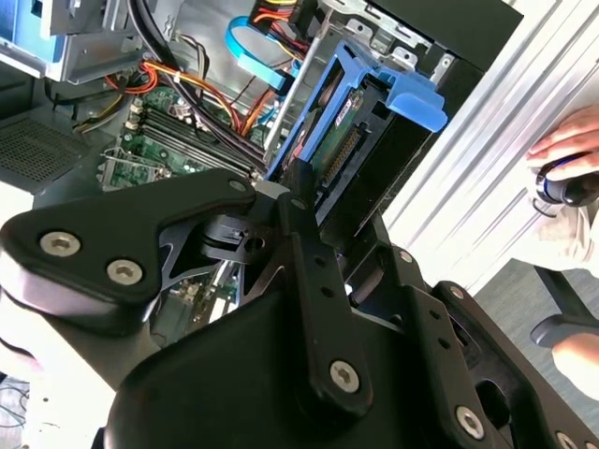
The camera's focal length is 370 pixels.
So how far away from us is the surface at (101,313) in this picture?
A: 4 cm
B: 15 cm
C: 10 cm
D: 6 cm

D

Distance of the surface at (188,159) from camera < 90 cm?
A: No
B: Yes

B

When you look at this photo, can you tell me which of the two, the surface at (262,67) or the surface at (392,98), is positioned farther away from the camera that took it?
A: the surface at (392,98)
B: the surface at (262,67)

B

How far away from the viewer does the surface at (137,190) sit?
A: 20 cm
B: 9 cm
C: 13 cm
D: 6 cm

B

